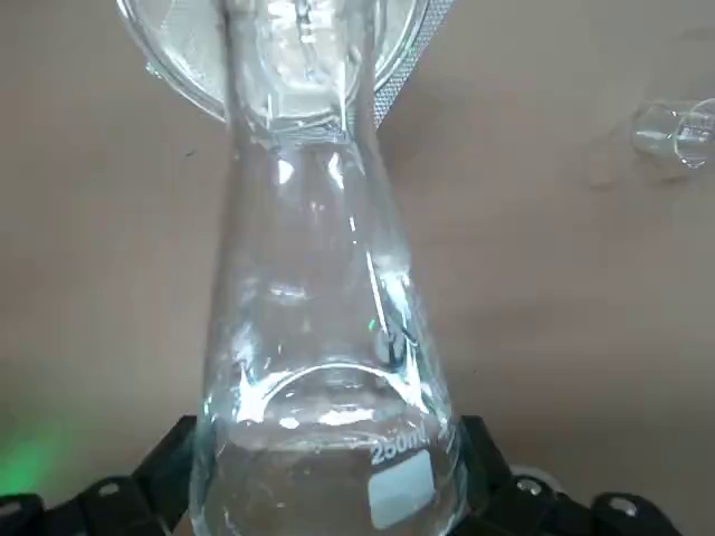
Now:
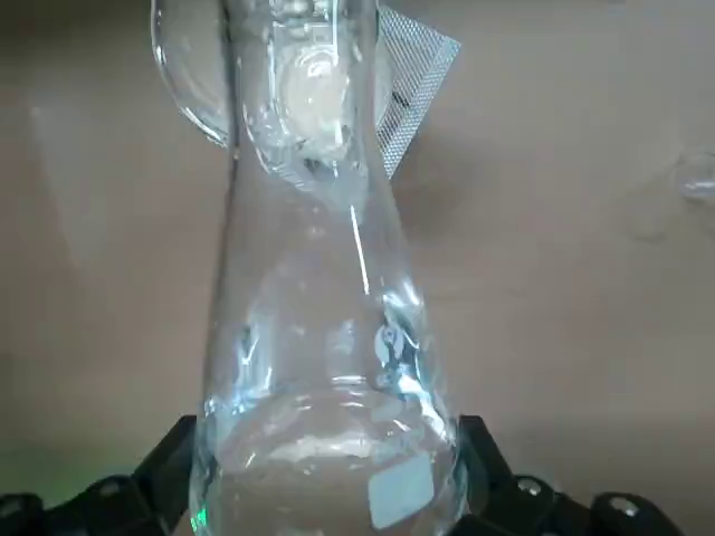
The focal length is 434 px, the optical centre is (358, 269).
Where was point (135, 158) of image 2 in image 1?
[25, 70]
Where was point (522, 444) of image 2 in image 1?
[467, 376]
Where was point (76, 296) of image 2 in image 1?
out of view
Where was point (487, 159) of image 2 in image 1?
[457, 99]
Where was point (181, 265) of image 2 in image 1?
[105, 208]
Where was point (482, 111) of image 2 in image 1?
[455, 43]
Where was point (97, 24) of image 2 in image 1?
out of view
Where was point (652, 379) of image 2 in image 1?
[584, 315]
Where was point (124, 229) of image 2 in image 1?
[22, 164]
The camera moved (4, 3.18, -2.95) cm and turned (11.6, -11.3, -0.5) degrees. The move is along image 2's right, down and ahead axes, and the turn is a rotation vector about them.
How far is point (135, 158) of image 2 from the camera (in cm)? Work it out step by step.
In image 1: (25, 70)
Lens distortion: small
With the camera's turn undone = (25, 70) rotated by (-11.6, 11.3, 0.5) degrees = (161, 182)
Shift in x = 161 - 135 = 26 px
Pixels from centre = 161 - 358 = -197 px
Depth = (focal length × move right - pixels from centre × move ahead) / shift = (434 × 4 - (-197) × (-2.95)) / 26 = (1736 - 581.15) / 26 = 1154.85 / 26 = 44.4 cm
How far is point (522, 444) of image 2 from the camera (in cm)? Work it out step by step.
In image 1: (467, 376)
Lens distortion: small
With the camera's turn undone = (467, 376) rotated by (-11.6, 11.3, 0.5) degrees = (576, 490)
Shift in x = 576 - 522 = 54 px
Pixels from centre = 576 - 358 = 218 px
Depth = (focal length × move right - pixels from centre × move ahead) / shift = (434 × 4 - 218 × (-2.95)) / 54 = (1736 - (-643.1)) / 54 = 2379.1 / 54 = 44.1 cm
